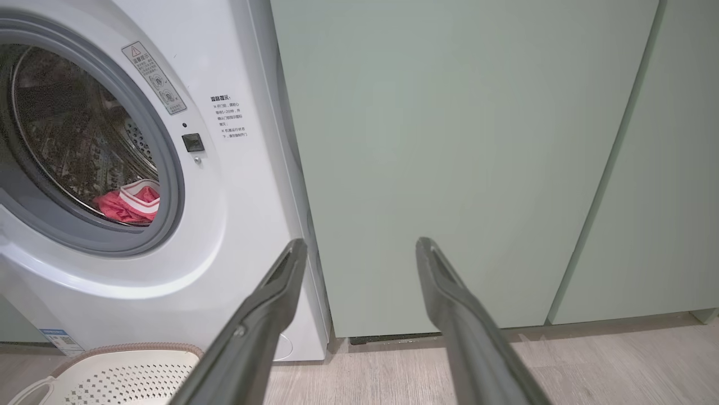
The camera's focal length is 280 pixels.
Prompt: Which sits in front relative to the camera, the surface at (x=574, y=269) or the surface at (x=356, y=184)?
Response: The surface at (x=356, y=184)

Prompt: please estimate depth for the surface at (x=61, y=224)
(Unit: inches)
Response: 18.0 inches

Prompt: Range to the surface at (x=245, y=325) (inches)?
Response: 2.8 inches

